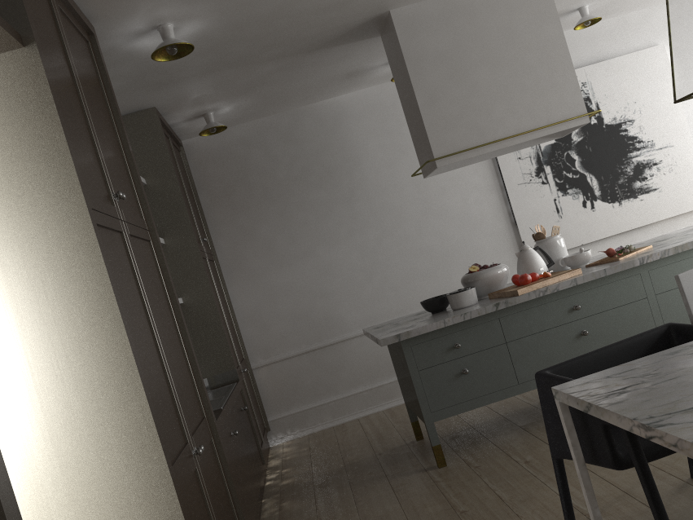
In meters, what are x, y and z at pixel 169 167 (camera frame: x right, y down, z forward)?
(-1.06, -0.56, 4.37)

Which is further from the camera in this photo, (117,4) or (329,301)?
(329,301)

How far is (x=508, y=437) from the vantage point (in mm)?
3787

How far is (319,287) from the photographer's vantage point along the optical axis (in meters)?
5.46

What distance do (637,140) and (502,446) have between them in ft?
10.2

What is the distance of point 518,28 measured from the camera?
13.1ft

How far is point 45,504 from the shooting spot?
195 centimetres

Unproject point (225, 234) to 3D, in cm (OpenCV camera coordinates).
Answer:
(-91, -19, 543)

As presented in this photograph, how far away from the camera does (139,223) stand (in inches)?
110

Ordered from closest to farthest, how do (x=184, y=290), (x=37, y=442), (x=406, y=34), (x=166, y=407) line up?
1. (x=37, y=442)
2. (x=166, y=407)
3. (x=406, y=34)
4. (x=184, y=290)

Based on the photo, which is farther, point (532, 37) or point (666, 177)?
point (666, 177)

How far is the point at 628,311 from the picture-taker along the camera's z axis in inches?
146

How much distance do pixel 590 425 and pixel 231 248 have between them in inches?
146

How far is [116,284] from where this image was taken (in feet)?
7.14

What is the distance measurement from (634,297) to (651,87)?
8.66ft

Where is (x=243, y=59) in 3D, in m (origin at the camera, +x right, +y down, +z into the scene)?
(-0.57, -1.10, 4.03)

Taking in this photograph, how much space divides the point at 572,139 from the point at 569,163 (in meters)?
0.18

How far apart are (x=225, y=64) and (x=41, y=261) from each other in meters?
2.33

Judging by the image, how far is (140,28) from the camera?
3.21 metres

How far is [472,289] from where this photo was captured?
3.79 meters

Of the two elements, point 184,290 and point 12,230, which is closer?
point 12,230

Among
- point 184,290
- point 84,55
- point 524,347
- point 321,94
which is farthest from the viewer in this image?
point 321,94

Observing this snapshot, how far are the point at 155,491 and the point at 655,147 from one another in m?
4.95
